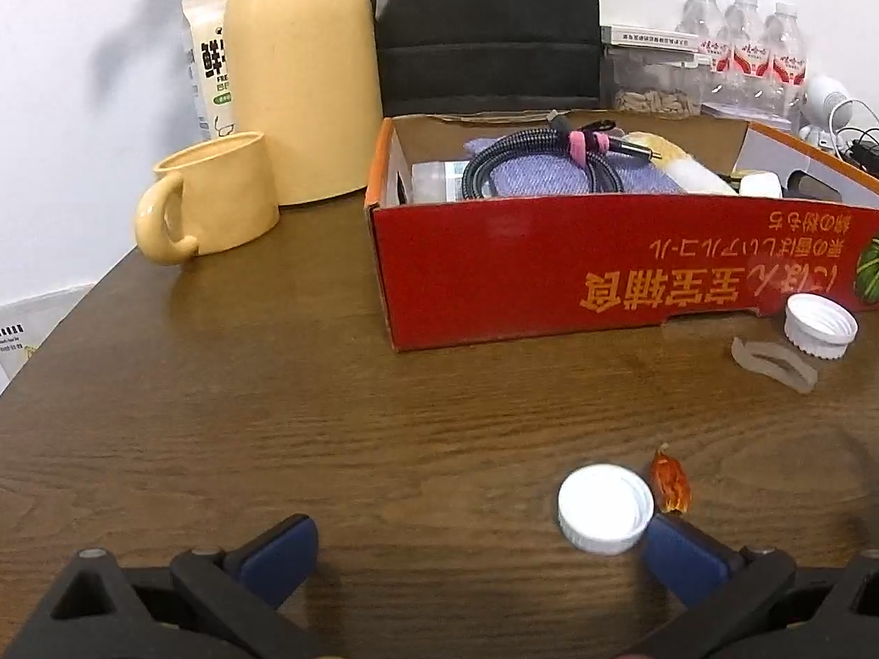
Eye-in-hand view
Measured side to side, is the white bottle cap at pixel (604, 508) larger than 6 cm? Return JSON. Answer: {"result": false}
Which one is closer to the lens, the cardboard box at pixel (465, 271) or the white bottle cap at pixel (604, 508), in this image? Return JSON. Answer: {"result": "white bottle cap"}
